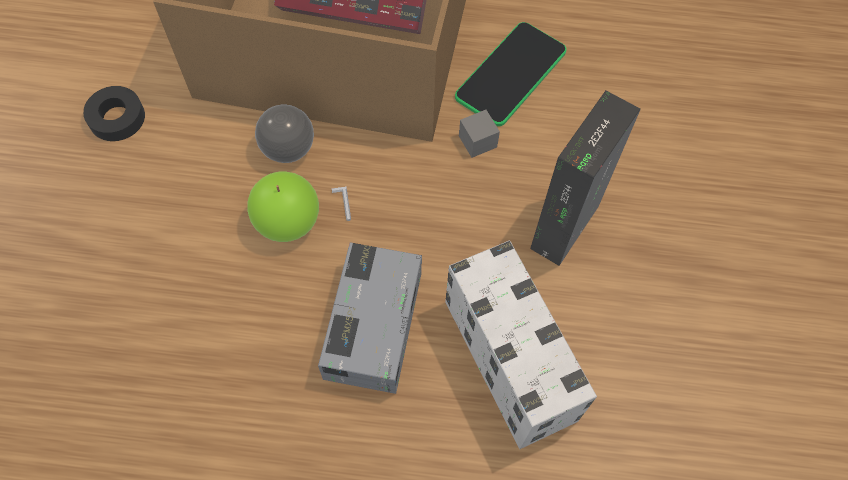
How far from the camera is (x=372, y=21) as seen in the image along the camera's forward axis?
102.6cm

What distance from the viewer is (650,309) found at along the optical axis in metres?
0.902

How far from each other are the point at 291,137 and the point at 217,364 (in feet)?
0.853

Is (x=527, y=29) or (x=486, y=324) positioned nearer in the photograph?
(x=486, y=324)

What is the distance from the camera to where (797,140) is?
99.9 cm

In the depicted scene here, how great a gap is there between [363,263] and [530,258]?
0.192 metres

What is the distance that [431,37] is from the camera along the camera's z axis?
1056 millimetres

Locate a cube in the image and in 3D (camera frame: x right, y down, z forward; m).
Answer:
[479,133], at (0.064, -0.123, 0.957)

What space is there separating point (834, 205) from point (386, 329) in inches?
21.46

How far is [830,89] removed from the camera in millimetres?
1033

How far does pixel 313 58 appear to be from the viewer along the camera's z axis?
2.925 feet

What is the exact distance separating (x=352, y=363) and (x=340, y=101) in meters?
0.314

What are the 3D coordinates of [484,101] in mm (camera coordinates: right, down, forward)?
(74, -168, 1008)

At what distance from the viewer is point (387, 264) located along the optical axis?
86.5 centimetres

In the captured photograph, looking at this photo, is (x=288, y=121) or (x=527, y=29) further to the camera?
(x=527, y=29)

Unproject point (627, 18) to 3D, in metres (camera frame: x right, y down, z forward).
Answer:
(0.265, -0.288, 1.078)

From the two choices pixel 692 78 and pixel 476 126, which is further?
pixel 692 78

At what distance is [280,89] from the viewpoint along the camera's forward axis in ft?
3.142
